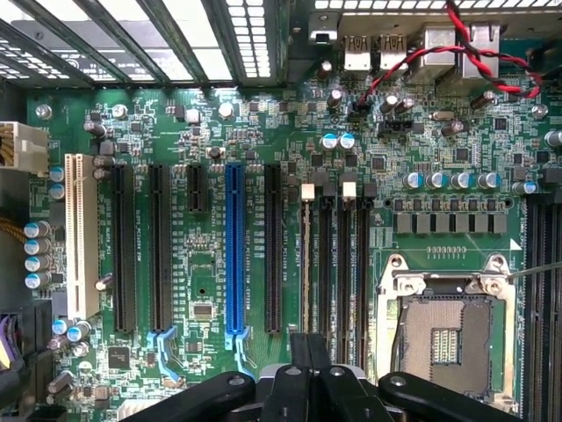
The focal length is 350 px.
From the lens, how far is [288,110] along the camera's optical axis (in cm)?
18.9

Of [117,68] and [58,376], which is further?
[58,376]

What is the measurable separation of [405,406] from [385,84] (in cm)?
15.8

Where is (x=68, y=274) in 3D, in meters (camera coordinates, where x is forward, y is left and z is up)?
(0.177, 0.110, -0.031)

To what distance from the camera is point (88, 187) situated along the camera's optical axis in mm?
180

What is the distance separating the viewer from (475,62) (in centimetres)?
8.7

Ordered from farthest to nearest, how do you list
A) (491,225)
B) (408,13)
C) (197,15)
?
(491,225)
(408,13)
(197,15)

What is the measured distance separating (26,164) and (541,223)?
27.3 centimetres

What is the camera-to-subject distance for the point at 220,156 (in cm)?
19.0

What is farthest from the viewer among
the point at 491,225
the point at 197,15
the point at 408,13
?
the point at 491,225

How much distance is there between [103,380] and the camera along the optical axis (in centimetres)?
19.4

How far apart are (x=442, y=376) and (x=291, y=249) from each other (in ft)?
0.363

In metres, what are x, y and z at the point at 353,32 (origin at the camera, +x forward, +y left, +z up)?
(0.166, -0.035, 0.089)

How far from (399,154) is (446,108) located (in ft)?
0.118

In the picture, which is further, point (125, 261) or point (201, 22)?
point (125, 261)

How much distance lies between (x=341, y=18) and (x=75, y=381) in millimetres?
236

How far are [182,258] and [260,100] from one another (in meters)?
0.097

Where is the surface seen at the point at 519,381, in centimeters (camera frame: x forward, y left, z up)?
(19.2, -13.5, -9.3)

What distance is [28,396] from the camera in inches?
6.90

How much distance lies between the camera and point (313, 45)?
0.178m

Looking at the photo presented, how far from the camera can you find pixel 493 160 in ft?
0.620

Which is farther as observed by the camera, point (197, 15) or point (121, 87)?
point (121, 87)

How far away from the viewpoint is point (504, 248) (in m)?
0.190
